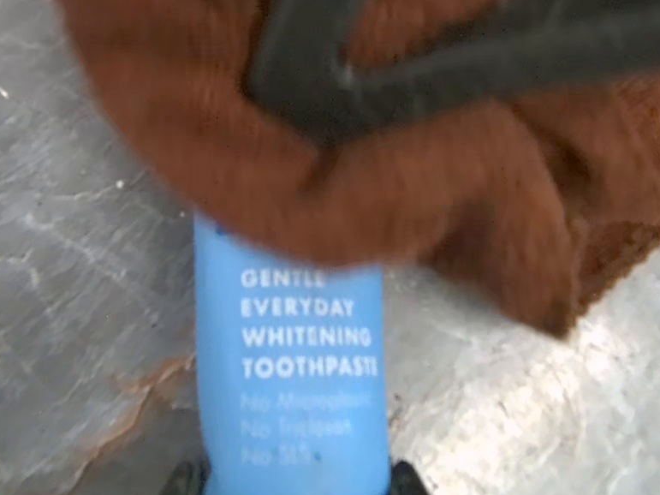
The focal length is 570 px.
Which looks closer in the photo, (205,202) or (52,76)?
(205,202)

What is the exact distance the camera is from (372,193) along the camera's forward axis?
84 millimetres

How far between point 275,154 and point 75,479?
64 millimetres

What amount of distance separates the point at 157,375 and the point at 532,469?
0.072 metres

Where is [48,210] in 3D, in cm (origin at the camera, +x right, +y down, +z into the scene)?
(-5.4, -0.7, 10.6)

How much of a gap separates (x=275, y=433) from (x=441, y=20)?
0.058 m

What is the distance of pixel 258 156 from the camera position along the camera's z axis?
8.7 centimetres

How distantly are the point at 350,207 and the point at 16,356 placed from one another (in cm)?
6.7

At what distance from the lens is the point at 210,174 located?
0.283 feet

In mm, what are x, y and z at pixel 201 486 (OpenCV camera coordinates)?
(-20, 34, 94)

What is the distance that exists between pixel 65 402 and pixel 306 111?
66 millimetres

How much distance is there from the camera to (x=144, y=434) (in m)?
0.106

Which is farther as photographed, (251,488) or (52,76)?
(52,76)

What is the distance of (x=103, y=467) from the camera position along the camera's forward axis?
105mm

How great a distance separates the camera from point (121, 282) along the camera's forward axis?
0.108 m

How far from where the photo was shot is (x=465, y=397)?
0.117m

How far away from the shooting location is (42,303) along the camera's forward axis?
0.105 m

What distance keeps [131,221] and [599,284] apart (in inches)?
3.66

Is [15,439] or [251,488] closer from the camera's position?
[251,488]

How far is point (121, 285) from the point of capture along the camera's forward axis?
10.8 cm

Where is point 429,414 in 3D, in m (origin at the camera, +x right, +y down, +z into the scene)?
(0.018, 0.028, 0.115)
